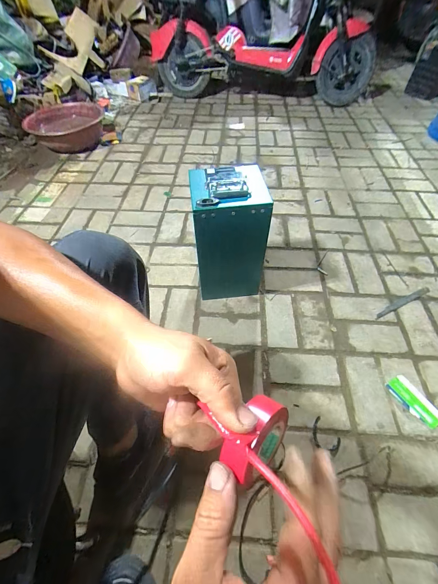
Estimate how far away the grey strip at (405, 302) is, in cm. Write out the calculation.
Edges: (376, 316), (429, 288)
Real size ≈ 18.4 cm
Size in pixels = √((429 - 376)² + (316 - 288)²) = 60 px
Focal length ≈ 260 px
Distance from the camera = focal length × real size / size in pixels = 260 × 18.4 / 60 = 79.7 cm
